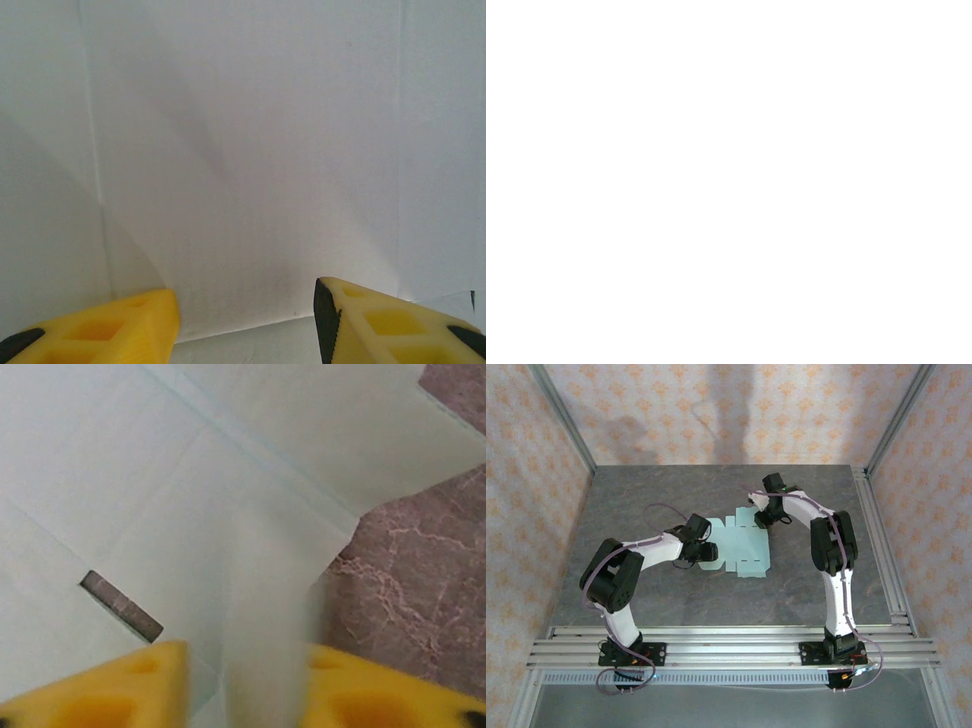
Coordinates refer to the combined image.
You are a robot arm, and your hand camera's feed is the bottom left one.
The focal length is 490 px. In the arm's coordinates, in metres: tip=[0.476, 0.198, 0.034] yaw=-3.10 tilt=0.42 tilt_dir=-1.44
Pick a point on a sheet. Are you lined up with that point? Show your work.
Sheet: at (75, 467)
Spot straight below the gripper: (233, 640)
Offset right in the picture ~ -0.033 m
Offset up in the picture ~ 0.037 m
Picture right, in the arm's axes = (cos(yaw), sin(yaw)) = (cos(-3.10), sin(-3.10)) = (-0.999, -0.042)
Picture up, in the arm's axes = (-sin(yaw), cos(yaw)) = (0.042, -0.999)
Move = offset right * picture right + offset up * picture up = -0.033 * (-0.999, -0.042) + 0.037 * (0.042, -0.999) = (0.035, -0.036) m
Target = tip + move = (0.476, 0.198) + (0.035, -0.036) = (0.511, 0.162) m
Distance to move = sqrt(0.035**2 + (-0.036)**2) = 0.050 m
Lined up (within 0.02 m)? 0.050 >= 0.02, so no
